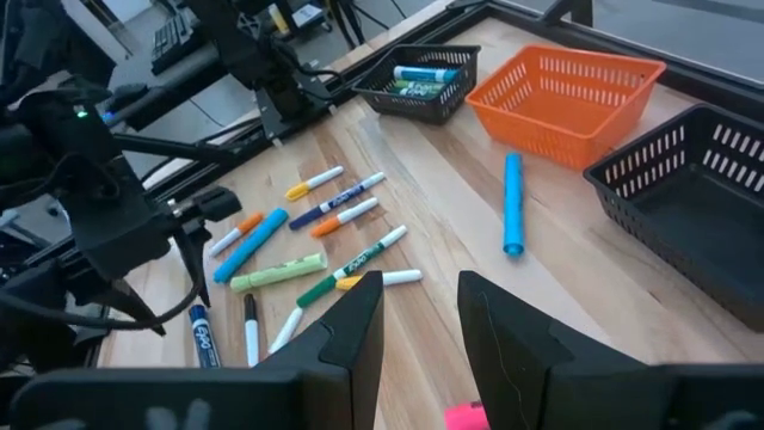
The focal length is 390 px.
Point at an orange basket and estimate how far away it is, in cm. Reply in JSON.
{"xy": [558, 105], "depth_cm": 44.1}
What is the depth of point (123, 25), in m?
4.046
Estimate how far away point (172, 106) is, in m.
0.951
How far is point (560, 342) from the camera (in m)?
0.065
